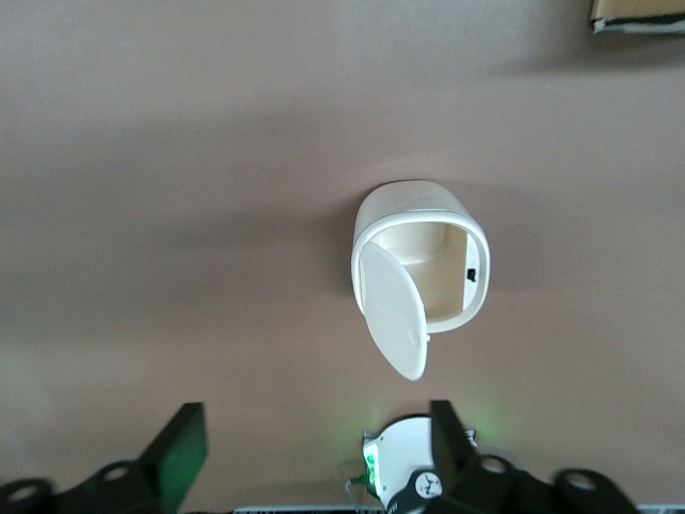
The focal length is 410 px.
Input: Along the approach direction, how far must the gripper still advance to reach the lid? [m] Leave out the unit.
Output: 0.215
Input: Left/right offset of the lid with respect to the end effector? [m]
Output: right: 0.048
